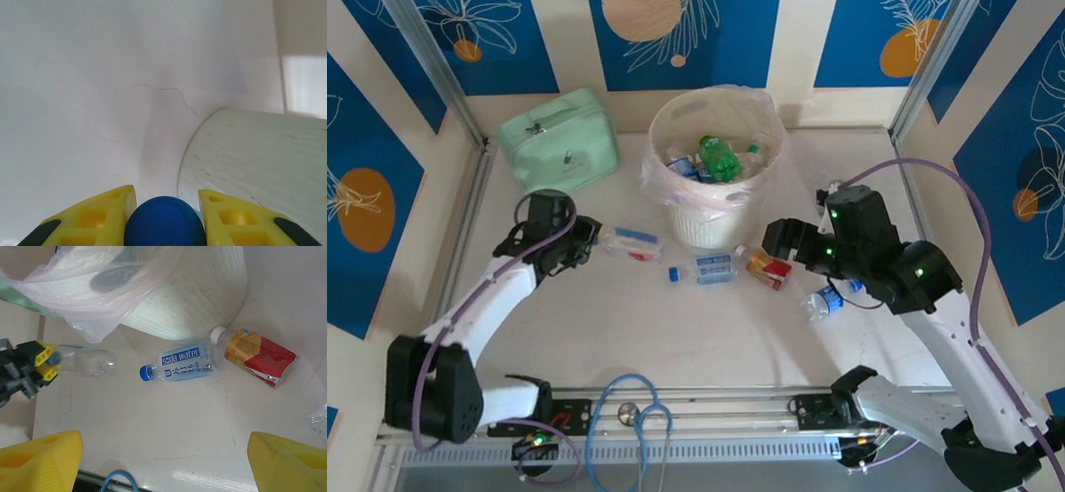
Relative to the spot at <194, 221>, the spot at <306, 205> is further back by 0.102 m.
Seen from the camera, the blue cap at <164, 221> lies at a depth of 0.075 m.
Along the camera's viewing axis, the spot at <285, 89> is 0.528 m out.
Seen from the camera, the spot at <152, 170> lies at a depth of 0.261 m.
